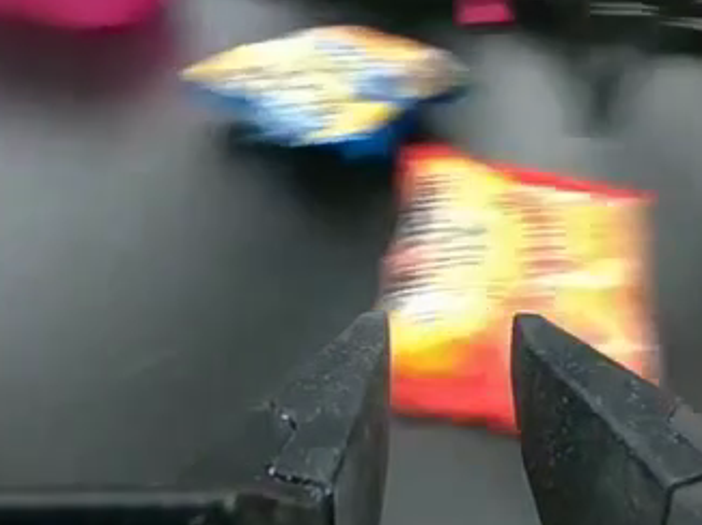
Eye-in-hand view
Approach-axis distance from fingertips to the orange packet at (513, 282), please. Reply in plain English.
I'd say 18.4 centimeters.

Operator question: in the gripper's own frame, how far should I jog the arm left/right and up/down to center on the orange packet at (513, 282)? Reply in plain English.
It's 4.4 centimeters right and 7.5 centimeters down in the gripper's frame.

